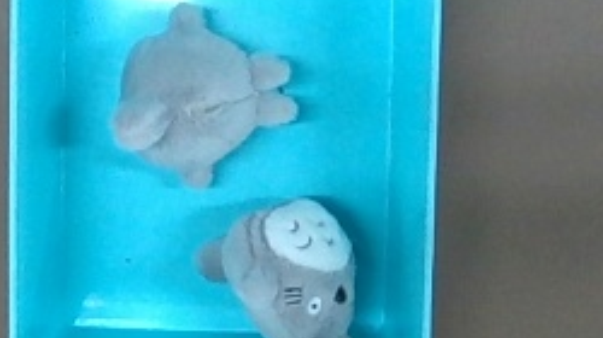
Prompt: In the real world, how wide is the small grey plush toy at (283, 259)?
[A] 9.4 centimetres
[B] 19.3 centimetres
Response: A

